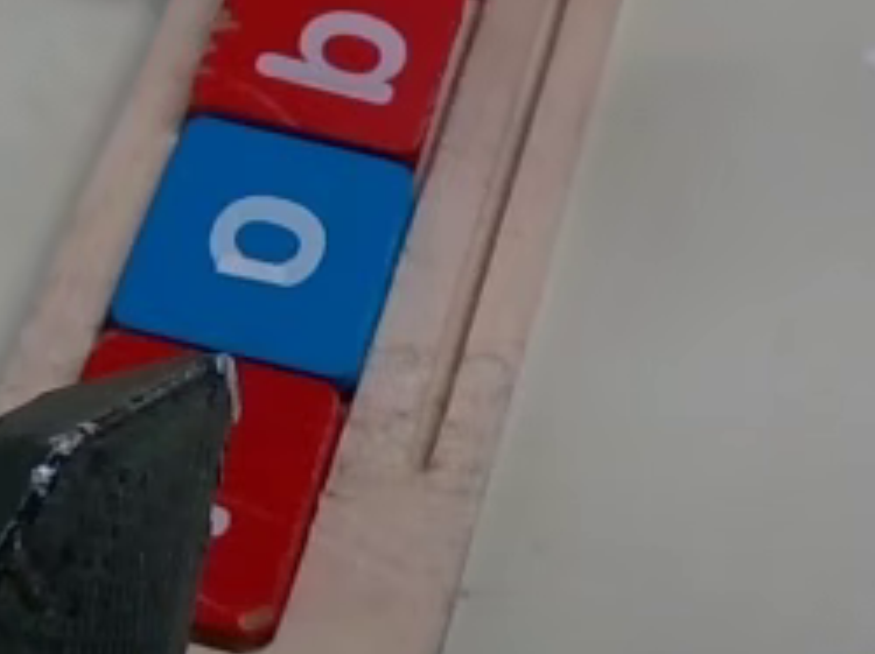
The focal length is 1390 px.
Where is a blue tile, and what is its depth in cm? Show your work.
Pixel: (267, 250)
Edges: (148, 215), (391, 279)
Size in the image = √((391 - 148)² + (279 - 215)²) = 251 px
True size ≈ 3.1 cm
Distance = focal length · true size / size in the image = 1390 · 3.1 / 251 = 17.2 cm
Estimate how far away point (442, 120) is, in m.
0.186
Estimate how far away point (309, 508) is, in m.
0.161
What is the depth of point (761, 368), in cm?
17.9
